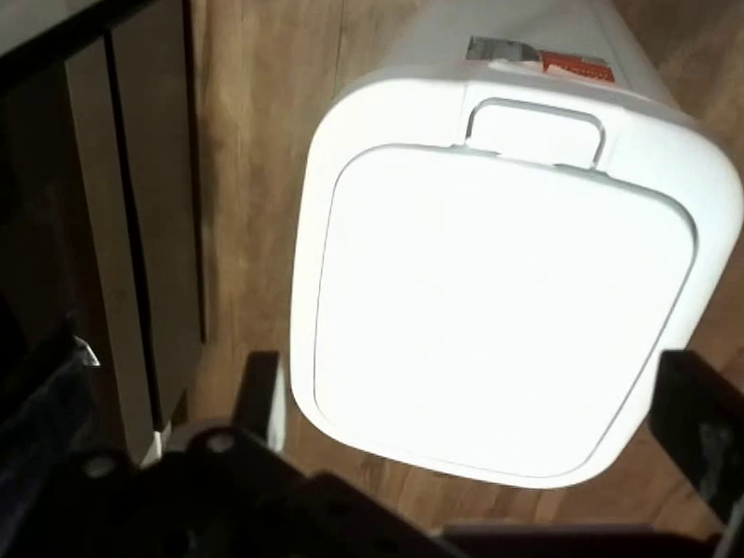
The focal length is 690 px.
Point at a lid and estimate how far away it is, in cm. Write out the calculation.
Position in the image: (507, 265)
Opposite edges: (320, 284), (654, 346)
Size in pixels = √((654 - 320)² + (346 - 284)²) = 340 px
Actual size ≈ 26.6 cm
Depth = focal length · actual size / size in pixels = 690 · 26.6 / 340 = 54.0 cm
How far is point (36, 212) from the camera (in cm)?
75.4
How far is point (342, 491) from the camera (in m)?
0.094
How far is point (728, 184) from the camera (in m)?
0.452
